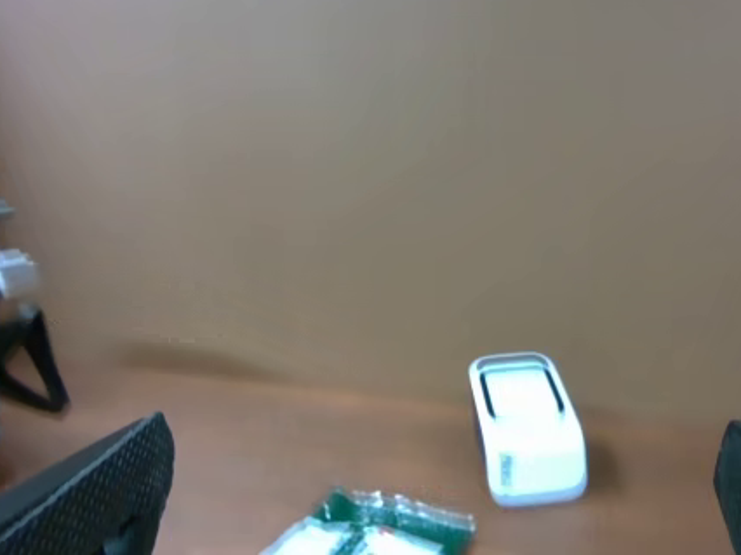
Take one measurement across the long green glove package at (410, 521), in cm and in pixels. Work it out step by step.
True span ≈ 14.6 cm
Opposite edges: (301, 521), (472, 521)
Apparent span = 472 − 301 = 171 px
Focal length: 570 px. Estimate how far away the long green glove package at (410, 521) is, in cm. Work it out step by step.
Distance from the camera = focal length × true span ÷ apparent span = 570 × 14.6 ÷ 171 = 48.7 cm
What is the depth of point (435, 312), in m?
0.683
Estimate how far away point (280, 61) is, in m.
0.682
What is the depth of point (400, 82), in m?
0.637
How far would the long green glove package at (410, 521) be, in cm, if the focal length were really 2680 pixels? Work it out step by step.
Distance from the camera = focal length × true span ÷ apparent span = 2680 × 14.6 ÷ 171 = 228.8 cm
